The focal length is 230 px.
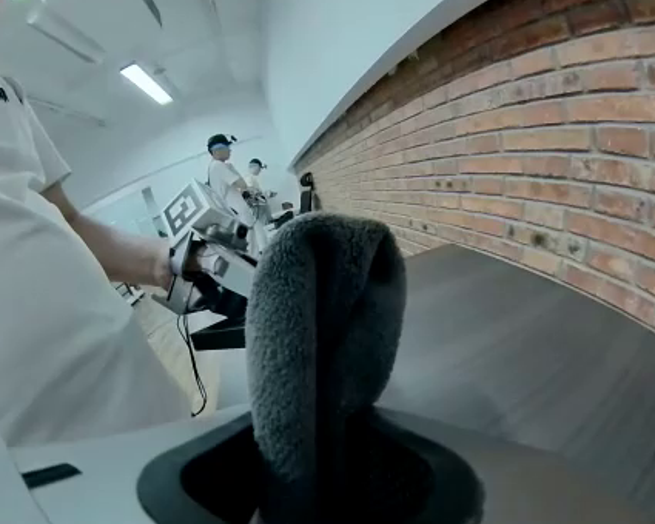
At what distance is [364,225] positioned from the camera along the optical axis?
0.082 metres

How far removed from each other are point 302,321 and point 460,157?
844mm

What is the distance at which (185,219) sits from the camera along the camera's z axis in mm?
245

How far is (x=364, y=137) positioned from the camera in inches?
50.54

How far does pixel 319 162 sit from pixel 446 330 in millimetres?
2279

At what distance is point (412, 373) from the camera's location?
343 millimetres

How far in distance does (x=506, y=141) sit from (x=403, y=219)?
671 millimetres

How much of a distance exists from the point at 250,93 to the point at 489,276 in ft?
14.524

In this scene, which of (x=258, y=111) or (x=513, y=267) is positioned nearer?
(x=513, y=267)

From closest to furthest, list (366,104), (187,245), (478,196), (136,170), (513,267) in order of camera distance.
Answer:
(187,245) → (513,267) → (478,196) → (366,104) → (136,170)

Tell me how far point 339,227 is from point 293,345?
0.139 feet

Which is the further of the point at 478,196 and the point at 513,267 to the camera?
the point at 478,196

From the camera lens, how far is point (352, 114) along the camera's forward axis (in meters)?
1.319

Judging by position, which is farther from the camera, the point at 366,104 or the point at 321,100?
the point at 321,100

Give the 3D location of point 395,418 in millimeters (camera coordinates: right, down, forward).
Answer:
(25, 56, 71)

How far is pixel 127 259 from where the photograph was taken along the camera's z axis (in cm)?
29.3

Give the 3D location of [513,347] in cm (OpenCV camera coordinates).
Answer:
(32.6, 13.8, 32.8)

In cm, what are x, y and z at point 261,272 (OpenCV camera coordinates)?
(-2.2, 0.3, 7.5)

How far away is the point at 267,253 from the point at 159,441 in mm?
70

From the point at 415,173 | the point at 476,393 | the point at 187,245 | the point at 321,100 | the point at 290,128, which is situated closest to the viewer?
the point at 187,245

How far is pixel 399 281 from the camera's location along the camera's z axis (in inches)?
3.35

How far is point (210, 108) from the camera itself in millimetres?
3386

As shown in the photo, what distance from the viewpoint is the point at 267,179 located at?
396.2cm
